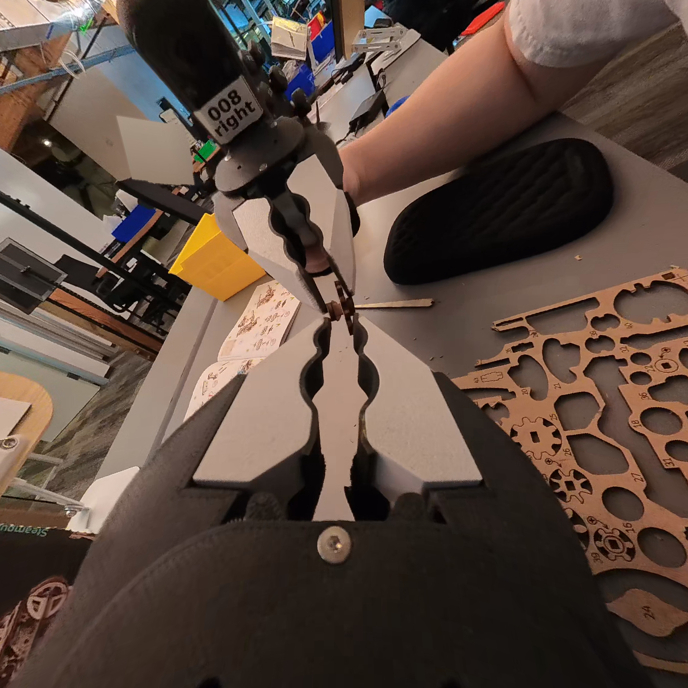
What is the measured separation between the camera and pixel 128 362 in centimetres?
346.7

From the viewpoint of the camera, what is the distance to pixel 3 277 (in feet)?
5.297

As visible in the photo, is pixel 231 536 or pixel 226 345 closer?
pixel 231 536

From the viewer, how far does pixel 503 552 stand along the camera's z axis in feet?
0.172

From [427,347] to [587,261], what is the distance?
121mm

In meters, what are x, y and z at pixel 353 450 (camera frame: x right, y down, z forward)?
(0.007, 0.082, 0.223)

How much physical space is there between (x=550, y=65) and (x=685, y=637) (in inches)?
14.34

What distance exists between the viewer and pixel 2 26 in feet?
9.811

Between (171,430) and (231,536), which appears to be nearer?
(231,536)

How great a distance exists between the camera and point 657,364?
0.145 metres

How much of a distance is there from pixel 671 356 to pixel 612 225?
107mm

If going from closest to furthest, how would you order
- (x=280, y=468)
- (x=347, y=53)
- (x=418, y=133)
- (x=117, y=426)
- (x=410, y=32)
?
(x=280, y=468)
(x=418, y=133)
(x=347, y=53)
(x=410, y=32)
(x=117, y=426)

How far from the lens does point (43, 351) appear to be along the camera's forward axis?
316.6 centimetres

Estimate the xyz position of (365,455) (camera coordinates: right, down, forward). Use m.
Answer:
(0.005, 0.028, 0.072)

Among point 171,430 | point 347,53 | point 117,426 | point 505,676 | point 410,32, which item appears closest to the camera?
point 505,676

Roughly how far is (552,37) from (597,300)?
0.214m

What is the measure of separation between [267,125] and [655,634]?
1.076ft

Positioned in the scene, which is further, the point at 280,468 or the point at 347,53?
the point at 347,53

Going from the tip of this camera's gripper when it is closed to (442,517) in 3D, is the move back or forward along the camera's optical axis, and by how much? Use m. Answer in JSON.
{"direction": "back", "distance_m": 0.095}

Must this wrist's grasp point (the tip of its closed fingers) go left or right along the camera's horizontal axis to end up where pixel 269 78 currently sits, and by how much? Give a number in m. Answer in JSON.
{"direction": "left", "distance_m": 0.236}

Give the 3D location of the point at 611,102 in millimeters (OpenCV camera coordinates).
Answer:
(1140, -1029, 1230)

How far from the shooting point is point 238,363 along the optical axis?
0.387 meters

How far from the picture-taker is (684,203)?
0.181 m

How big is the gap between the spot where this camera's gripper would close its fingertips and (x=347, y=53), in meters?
1.211

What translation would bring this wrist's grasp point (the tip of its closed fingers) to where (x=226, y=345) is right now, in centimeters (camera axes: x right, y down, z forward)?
(-17.8, 1.6, 28.6)

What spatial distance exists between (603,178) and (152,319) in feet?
8.921

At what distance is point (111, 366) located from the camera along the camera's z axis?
12.478ft
